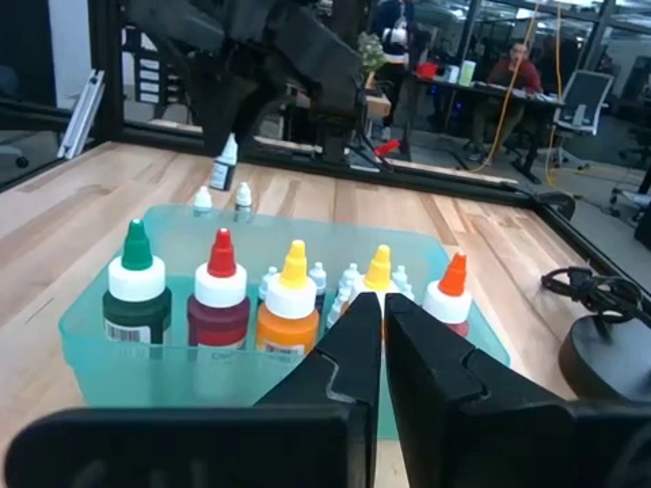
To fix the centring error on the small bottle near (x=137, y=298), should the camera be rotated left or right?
left
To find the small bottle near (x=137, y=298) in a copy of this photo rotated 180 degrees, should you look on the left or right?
right
